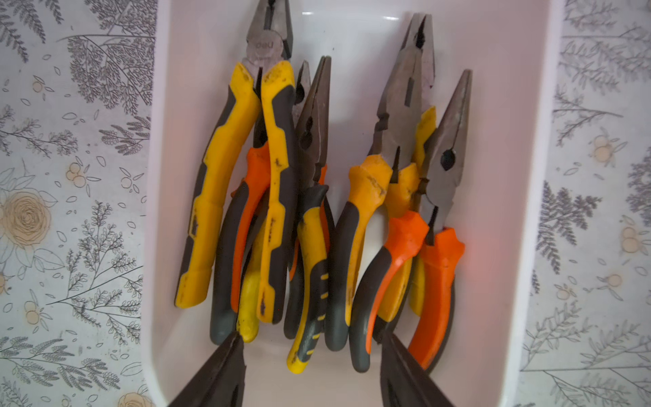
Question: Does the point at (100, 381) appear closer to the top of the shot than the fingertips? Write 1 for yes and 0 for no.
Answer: 0

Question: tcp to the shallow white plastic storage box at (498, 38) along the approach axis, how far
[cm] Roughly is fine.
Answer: 7 cm

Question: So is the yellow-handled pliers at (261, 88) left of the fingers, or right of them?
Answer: left

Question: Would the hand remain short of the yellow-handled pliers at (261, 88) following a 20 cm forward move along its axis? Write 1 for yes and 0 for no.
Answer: 0

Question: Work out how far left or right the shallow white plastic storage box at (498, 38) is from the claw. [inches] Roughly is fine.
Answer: right: 3 in

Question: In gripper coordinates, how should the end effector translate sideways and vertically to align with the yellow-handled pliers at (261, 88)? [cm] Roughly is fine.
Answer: left: 3 cm, up: 9 cm

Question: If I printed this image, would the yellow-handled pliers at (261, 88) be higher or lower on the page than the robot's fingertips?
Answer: higher

